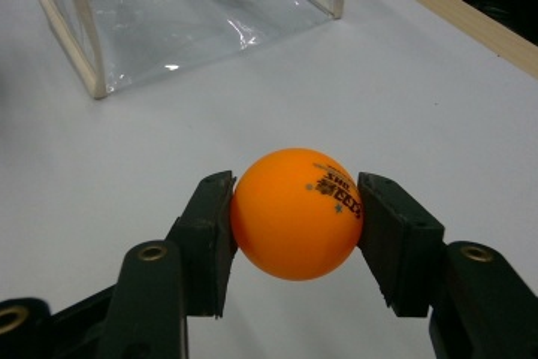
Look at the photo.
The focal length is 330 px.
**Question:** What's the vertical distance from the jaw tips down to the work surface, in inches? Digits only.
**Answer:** 3.4

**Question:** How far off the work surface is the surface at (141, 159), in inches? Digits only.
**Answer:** 0.0

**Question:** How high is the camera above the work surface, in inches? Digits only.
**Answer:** 7.2

